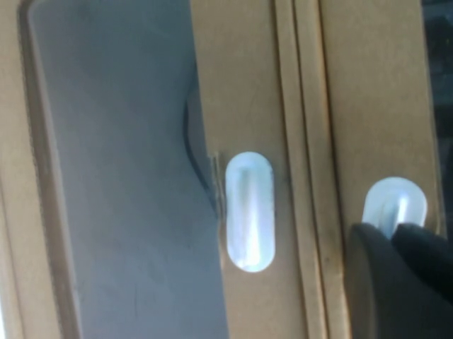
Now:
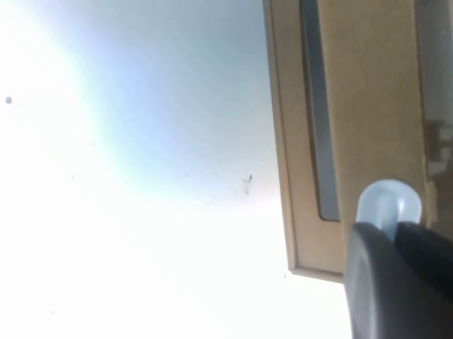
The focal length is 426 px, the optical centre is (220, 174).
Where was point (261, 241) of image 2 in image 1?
out of view
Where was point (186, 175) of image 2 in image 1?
out of view
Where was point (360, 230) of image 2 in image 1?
on the gripper
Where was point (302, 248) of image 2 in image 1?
out of view
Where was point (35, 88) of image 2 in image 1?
out of view
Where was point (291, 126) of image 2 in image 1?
[21, 259]
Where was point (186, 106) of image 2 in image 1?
out of view
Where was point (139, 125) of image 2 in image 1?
out of view
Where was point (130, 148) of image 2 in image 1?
out of view
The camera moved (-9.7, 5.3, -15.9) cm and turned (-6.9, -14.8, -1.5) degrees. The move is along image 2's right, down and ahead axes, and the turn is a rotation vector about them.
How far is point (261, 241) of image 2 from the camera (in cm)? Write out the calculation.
Same point in image 1: out of view, so can't triangulate
Estimated depth ≈ 35.6 cm
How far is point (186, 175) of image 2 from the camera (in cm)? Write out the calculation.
Same point in image 1: out of view, so can't triangulate
Estimated depth ≈ 28.8 cm
